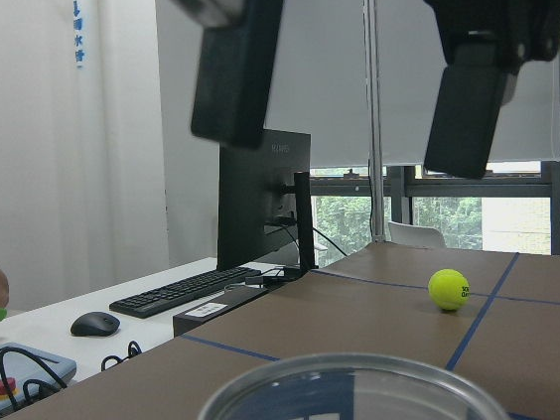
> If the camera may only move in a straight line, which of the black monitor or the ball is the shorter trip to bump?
The ball
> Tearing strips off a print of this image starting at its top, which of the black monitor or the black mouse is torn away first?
The black monitor
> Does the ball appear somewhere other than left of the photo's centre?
Yes
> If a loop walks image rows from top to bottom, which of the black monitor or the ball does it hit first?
The black monitor
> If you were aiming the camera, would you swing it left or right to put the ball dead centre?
Right
